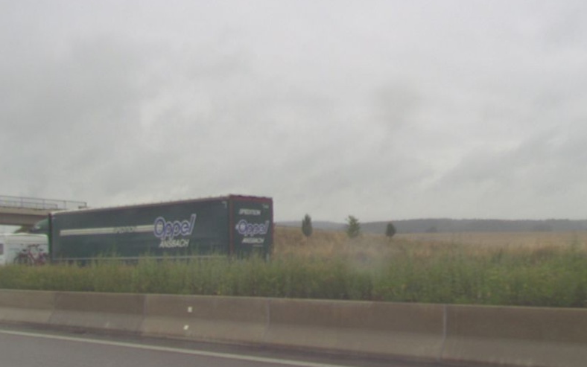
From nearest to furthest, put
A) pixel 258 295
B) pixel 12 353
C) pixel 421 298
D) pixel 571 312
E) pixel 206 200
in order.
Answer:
1. pixel 571 312
2. pixel 421 298
3. pixel 12 353
4. pixel 258 295
5. pixel 206 200

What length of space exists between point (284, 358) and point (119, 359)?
268 centimetres

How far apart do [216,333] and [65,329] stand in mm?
4838

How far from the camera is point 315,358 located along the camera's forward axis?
38.6 feet

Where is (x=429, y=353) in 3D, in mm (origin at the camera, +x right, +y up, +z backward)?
(1964, -2384, -10546)

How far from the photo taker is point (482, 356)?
32.8ft

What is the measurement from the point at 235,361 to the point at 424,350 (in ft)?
9.11

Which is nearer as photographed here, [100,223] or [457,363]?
[457,363]

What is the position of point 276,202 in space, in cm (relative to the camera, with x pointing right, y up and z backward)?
(-65, -73, -2956)

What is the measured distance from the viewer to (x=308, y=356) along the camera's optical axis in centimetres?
1192

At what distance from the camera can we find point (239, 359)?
36.0 ft

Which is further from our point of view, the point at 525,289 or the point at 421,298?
the point at 421,298

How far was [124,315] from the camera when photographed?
15.5 metres

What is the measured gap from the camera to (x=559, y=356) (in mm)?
9337

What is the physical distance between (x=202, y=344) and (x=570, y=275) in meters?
6.80

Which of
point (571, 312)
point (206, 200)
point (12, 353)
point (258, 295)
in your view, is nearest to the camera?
point (571, 312)

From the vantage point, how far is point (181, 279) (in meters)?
15.1

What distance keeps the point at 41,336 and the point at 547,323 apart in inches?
411

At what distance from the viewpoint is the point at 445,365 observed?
33.9ft

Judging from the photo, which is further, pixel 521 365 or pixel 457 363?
pixel 457 363

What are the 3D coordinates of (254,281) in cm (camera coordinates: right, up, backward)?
(-72, -178, -1369)

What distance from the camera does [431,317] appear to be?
10.7 m

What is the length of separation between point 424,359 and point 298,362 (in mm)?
1840
